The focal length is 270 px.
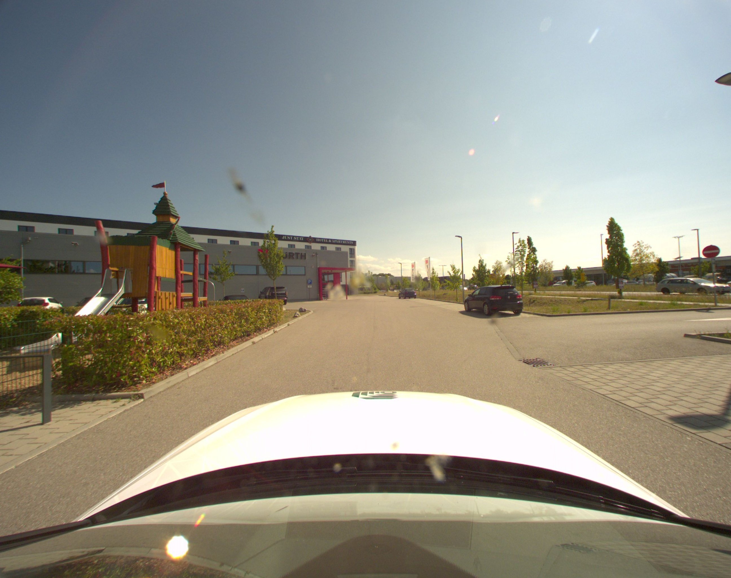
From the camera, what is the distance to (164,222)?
997cm

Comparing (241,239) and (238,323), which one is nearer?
(238,323)

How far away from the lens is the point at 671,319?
387 inches

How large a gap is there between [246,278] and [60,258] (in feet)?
48.3

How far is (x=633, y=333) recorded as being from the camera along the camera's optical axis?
758cm

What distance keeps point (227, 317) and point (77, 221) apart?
195ft

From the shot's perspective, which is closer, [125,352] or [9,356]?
[9,356]

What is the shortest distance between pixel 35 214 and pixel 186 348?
62.3 m

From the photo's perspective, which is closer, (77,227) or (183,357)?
(183,357)

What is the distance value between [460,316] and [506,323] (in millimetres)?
3040

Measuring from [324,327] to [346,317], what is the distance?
393 cm

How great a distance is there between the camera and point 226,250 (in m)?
30.5

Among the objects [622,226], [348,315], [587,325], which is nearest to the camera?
[587,325]

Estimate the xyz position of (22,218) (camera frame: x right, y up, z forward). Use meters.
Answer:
(-53.18, 10.42, 41.76)

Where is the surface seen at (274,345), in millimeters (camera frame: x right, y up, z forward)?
(-2612, -1567, 7415)

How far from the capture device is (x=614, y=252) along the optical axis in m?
22.7

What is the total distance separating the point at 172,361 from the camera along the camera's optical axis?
5059 millimetres

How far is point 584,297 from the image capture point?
77.0ft

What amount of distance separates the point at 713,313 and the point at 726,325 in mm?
3897

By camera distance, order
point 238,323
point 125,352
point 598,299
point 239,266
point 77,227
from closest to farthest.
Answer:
point 125,352
point 238,323
point 598,299
point 239,266
point 77,227

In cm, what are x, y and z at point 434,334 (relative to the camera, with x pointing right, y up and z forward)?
(202, -148, 861)

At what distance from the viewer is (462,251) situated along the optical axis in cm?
2431

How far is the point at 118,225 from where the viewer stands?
47.8 m
